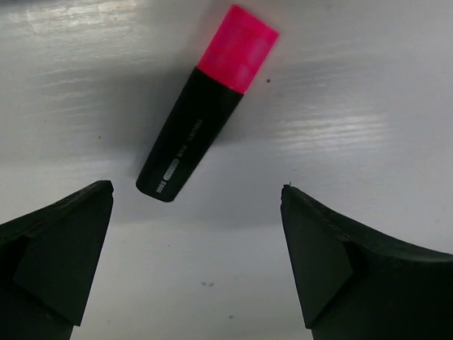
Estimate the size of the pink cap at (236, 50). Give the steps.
True span ≈ 3.2 cm
Opposite edges: (218, 82), (256, 18)
Span in the image = sqrt((256 - 218)^2 + (82 - 18)^2) = 74 px
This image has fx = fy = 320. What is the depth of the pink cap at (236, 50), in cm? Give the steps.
Depth = focal length * true span / span in the image = 320 * 3.2 / 74 = 13.8 cm
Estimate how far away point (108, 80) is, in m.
0.156
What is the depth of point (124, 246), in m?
0.201
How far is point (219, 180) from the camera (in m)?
0.187
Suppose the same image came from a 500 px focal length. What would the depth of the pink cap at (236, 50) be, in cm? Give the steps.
Depth = focal length * true span / span in the image = 500 * 3.2 / 74 = 21.6 cm
